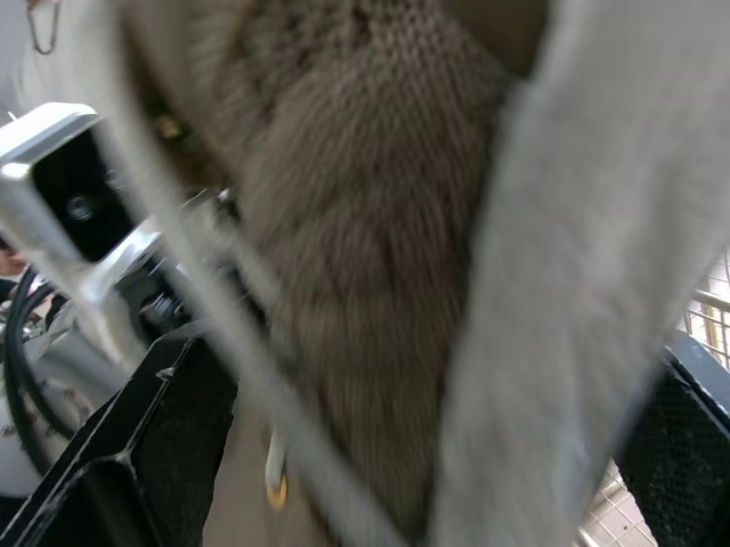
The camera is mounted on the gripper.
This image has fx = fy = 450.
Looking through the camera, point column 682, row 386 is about 66 millimetres away.
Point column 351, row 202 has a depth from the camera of 61 millimetres.
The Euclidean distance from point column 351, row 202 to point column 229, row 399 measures 49 millimetres.
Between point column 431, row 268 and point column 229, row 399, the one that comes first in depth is point column 431, row 268.
